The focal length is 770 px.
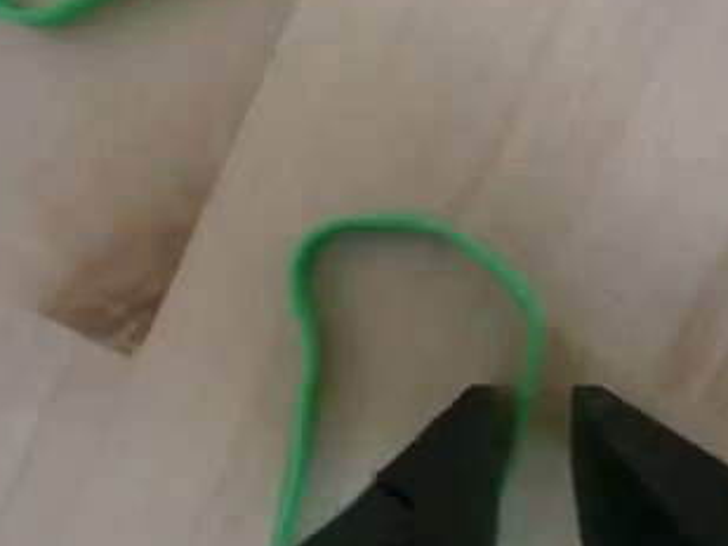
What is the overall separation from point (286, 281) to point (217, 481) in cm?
3.1

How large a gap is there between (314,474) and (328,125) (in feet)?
0.16

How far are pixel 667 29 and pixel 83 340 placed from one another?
8.9 centimetres

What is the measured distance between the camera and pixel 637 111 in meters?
0.10

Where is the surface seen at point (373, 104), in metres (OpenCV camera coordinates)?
(0.002, -0.022, 0.101)

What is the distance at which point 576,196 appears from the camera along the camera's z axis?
98 millimetres

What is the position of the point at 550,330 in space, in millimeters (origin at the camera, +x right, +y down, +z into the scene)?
(25, 8, 101)

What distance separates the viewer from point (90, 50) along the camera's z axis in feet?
0.35

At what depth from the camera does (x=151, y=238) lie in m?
0.11

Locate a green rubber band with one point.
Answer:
(404, 224)

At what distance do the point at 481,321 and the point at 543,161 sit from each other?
0.90 inches

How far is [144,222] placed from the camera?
0.11 meters

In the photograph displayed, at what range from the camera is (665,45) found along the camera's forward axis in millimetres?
94

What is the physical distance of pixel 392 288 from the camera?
104 mm

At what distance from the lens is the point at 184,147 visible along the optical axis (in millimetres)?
106
